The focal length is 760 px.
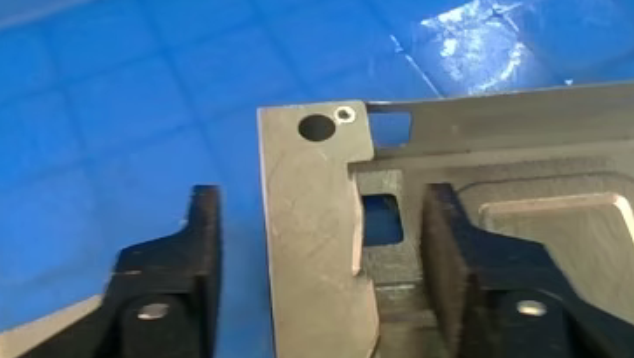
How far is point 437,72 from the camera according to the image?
0.290m

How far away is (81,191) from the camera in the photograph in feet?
0.863

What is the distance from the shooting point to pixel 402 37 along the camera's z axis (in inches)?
11.88

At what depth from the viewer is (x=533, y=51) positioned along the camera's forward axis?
29.5 cm

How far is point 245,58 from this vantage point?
29.9 cm

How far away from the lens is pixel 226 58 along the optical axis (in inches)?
11.77

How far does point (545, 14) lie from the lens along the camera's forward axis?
0.306m

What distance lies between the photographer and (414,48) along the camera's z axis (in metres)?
0.298

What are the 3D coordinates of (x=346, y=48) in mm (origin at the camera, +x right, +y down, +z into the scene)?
(11, -51, 300)

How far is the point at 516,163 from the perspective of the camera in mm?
233
